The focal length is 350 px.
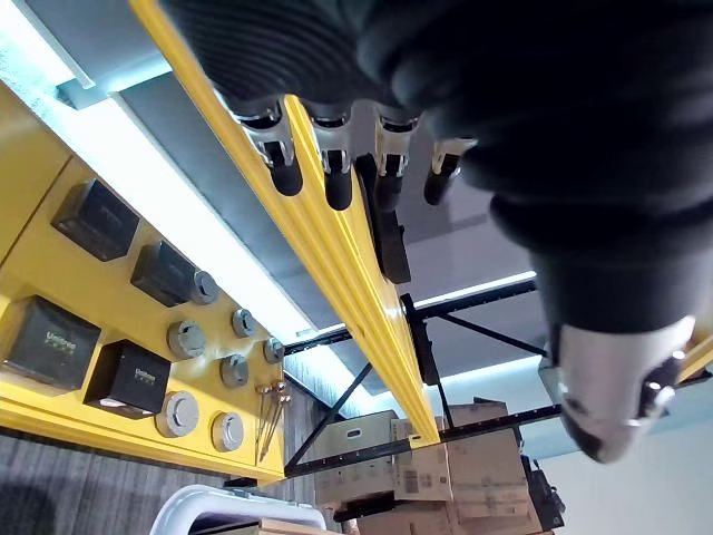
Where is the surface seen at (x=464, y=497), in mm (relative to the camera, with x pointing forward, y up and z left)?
(1492, -892, -420)

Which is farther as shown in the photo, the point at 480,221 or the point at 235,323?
the point at 480,221

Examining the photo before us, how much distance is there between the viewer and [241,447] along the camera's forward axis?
873 mm

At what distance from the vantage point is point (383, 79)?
0.205 ft

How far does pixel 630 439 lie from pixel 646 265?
0.519 ft

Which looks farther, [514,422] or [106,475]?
[514,422]

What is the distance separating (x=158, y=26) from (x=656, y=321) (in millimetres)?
231

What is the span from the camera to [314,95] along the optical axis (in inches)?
3.19

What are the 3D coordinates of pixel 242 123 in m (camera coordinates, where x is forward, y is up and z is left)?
(0.109, 0.052, 0.038)

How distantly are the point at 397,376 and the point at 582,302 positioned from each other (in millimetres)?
426

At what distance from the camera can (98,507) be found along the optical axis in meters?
0.726

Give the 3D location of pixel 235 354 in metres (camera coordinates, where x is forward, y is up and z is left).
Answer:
(0.912, -0.175, 0.339)

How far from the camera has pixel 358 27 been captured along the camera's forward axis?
0.058m

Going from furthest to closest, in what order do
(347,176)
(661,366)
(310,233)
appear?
(310,233) → (347,176) → (661,366)

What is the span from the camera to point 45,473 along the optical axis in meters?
0.647

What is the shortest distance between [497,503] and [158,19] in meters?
1.789

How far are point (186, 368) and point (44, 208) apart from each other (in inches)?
15.60

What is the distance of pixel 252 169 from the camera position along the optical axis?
0.217 m

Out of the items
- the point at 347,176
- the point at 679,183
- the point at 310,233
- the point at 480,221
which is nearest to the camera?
the point at 679,183

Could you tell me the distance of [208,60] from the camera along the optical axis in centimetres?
7.1

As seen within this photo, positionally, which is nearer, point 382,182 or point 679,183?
point 679,183

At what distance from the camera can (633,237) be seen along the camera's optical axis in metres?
0.078
